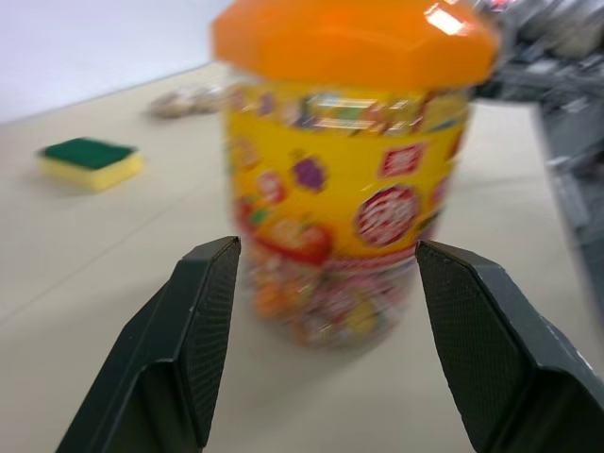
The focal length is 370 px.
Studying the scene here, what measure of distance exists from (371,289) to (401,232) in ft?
0.134

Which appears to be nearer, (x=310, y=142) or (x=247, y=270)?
(x=310, y=142)

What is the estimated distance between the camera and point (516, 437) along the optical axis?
6.3 cm

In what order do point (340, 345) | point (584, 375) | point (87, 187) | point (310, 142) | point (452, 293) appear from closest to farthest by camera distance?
point (584, 375), point (452, 293), point (310, 142), point (340, 345), point (87, 187)

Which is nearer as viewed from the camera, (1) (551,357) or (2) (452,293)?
(1) (551,357)

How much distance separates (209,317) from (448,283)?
0.053m

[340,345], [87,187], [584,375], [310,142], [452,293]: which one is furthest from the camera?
[87,187]

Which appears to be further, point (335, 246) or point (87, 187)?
point (87, 187)

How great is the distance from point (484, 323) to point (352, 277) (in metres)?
0.137

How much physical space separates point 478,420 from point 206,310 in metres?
0.055

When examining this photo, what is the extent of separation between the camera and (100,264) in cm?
28.1

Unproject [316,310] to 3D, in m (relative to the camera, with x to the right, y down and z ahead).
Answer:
(0.009, 0.049, 0.219)

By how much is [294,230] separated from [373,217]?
4.1cm

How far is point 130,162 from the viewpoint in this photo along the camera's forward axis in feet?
1.292

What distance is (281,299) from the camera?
0.223m

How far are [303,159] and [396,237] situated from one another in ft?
0.205

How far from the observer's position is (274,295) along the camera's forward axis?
225mm

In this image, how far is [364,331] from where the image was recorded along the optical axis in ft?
0.754

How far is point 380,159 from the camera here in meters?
0.165

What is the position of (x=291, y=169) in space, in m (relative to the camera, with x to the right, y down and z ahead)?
(-0.005, -0.027, 0.174)

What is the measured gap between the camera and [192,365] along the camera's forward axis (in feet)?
0.207

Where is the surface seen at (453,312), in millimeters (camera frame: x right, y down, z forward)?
(33, 19, 80)

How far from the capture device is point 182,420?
0.063 metres
